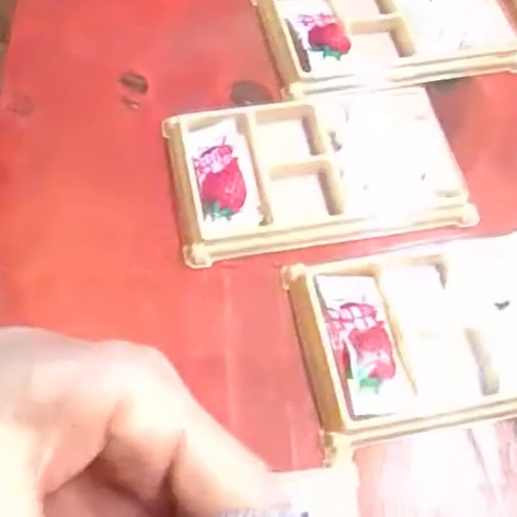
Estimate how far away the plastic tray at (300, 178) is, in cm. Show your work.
Opposite edges: (173, 196), (452, 152)
True size ≈ 13.4 cm
Size in pixels = √((452 - 173)² + (196 - 152)²) = 282 px
Focal length ≈ 690 px
Distance = focal length × true size / size in pixels = 690 × 13.4 / 282 = 32.8 cm
